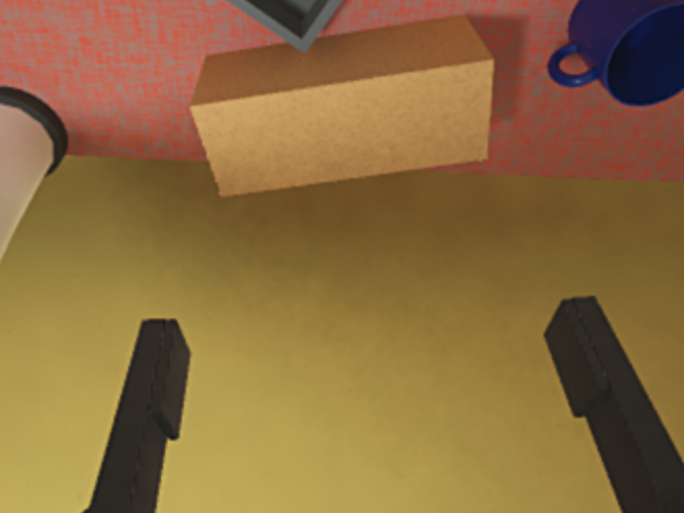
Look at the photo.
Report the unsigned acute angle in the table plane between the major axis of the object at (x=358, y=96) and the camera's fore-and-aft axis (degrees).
86
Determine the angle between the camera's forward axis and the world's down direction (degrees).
44
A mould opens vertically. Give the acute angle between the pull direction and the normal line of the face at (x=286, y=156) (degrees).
0
